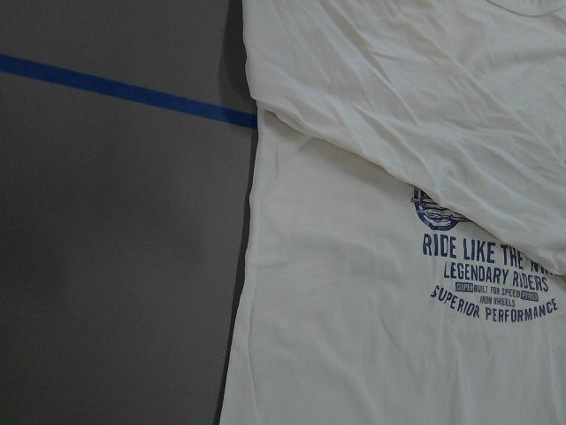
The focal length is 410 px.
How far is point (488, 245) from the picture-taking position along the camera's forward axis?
13.09 inches

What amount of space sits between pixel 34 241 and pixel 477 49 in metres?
0.37

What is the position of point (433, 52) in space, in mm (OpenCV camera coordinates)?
(123, -132, 335)

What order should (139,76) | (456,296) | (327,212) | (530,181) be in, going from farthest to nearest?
(530,181), (456,296), (327,212), (139,76)

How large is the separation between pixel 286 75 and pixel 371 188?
10.0cm

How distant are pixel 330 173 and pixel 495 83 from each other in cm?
18.7

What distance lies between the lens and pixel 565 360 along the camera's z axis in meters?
0.35

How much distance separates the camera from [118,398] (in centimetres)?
23.3

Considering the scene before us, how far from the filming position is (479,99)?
34.7 cm

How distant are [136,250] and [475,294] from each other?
0.826ft

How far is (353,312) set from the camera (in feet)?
0.92

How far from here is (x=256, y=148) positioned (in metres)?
0.28

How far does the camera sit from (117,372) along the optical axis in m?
0.23

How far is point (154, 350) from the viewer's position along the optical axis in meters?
0.24

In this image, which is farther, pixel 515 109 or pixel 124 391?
pixel 515 109

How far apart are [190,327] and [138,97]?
144 mm

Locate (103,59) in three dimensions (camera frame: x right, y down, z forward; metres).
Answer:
(-0.109, -0.094, 0.249)

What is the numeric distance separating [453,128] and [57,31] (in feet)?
0.94

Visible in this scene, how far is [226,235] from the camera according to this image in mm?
264

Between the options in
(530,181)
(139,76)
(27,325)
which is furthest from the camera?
(530,181)

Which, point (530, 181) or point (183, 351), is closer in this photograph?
point (183, 351)

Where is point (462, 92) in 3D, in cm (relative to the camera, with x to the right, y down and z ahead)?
(14.9, -10.1, 34.1)

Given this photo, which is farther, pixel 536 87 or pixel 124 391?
pixel 536 87
